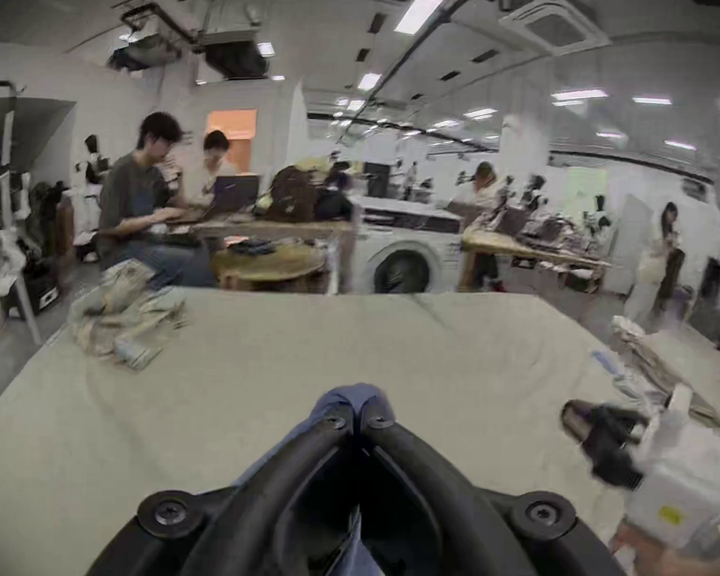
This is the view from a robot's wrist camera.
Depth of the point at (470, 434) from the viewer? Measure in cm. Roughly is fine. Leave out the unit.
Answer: 44
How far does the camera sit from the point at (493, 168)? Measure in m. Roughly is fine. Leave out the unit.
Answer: 2.02
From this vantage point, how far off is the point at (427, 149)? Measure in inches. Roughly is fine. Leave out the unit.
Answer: 286
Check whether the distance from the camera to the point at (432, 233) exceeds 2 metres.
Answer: No
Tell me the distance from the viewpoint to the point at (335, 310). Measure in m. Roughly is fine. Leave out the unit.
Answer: 0.85
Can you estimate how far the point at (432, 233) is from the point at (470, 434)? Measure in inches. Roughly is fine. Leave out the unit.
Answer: 42
